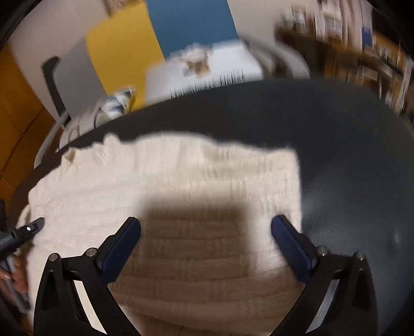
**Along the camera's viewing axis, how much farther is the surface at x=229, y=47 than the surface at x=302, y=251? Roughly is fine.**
20 in.

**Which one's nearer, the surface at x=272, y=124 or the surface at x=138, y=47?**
The surface at x=272, y=124.

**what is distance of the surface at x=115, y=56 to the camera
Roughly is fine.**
24 in.

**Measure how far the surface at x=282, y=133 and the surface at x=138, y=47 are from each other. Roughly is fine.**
34 in.

